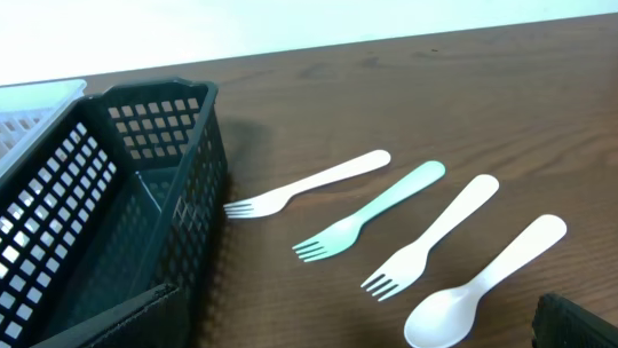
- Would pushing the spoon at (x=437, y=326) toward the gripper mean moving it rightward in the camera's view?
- no
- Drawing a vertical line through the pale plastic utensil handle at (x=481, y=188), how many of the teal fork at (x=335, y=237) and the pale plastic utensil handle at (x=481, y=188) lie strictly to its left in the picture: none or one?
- one
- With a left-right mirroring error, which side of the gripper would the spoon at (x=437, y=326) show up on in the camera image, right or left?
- left
